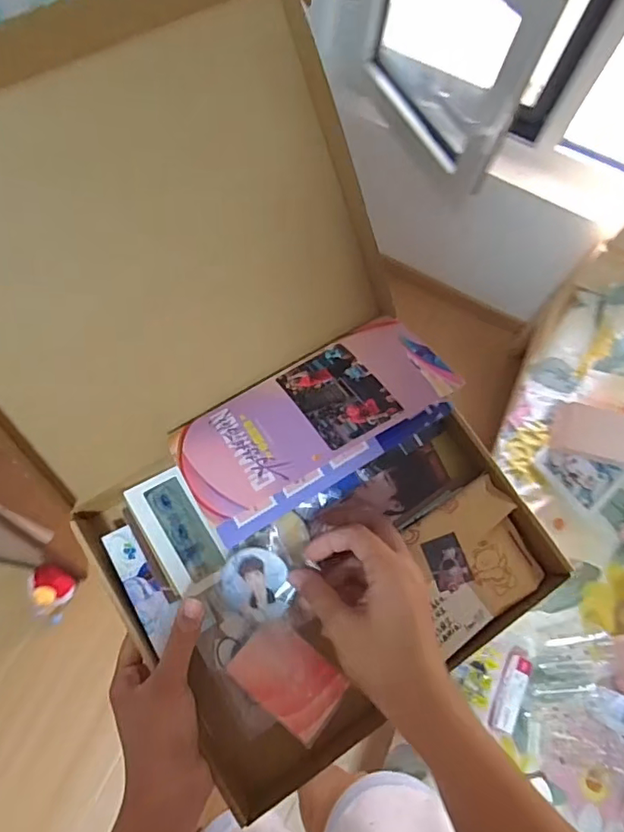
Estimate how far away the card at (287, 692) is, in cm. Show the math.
Opposite edges: (246, 642), (330, 716)
Real size: about 8.7 cm
Size in the image = sqrt((330 - 246)^2 + (716 - 642)^2) = 112 px
Focal length: about 520 px
Distance from the camera = focal length * real size / size in the image = 520 * 8.7 / 112 = 40.4 cm
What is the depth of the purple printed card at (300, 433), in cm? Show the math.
Opposite edges: (190, 490), (427, 346)
Real size: about 20.8 cm
Size in the image = sqrt((427 - 190)^2 + (490 - 346)^2) = 277 px
Distance from the camera = focal length * real size / size in the image = 520 * 20.8 / 277 = 39.0 cm
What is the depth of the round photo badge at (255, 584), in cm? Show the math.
Opposite edges: (259, 547), (259, 620)
Real size: about 5.7 cm
Size in the image = 620 - 547 = 73 px
Distance from the camera = focal length * real size / size in the image = 520 * 5.7 / 73 = 40.6 cm
